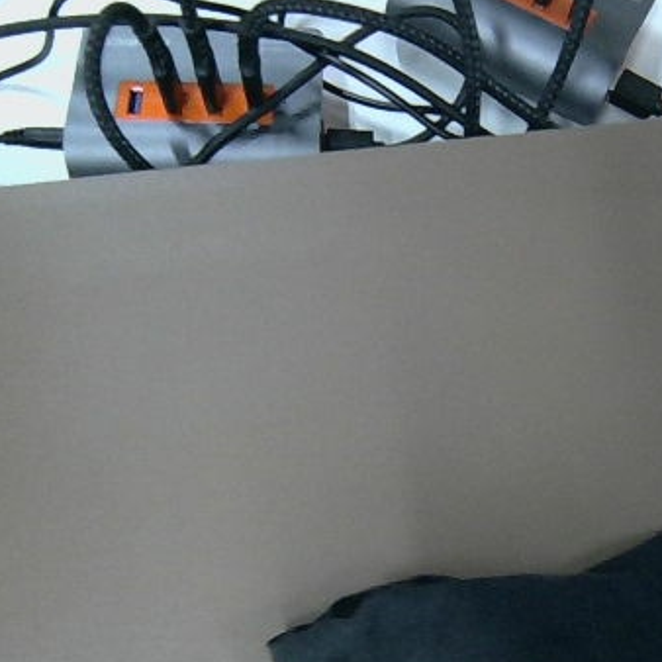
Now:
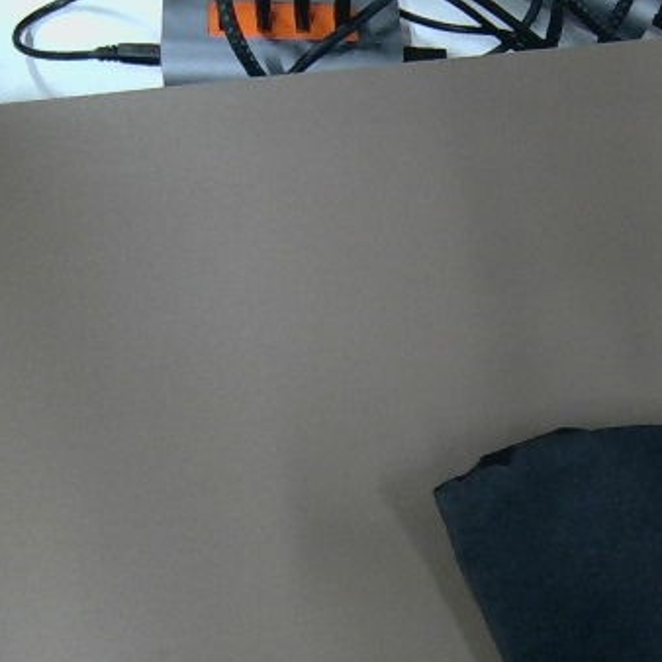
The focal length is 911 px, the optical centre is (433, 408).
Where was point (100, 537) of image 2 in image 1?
out of view
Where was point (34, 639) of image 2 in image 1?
out of view
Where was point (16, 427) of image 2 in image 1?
out of view
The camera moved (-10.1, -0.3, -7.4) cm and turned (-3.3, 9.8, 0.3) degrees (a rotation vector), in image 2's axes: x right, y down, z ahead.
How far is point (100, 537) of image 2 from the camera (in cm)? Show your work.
Match in image 1: out of view, so can't triangulate
Estimated depth: about 27.0 cm
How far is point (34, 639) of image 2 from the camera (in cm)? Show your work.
Match in image 1: out of view, so can't triangulate
Estimated depth: about 26.2 cm
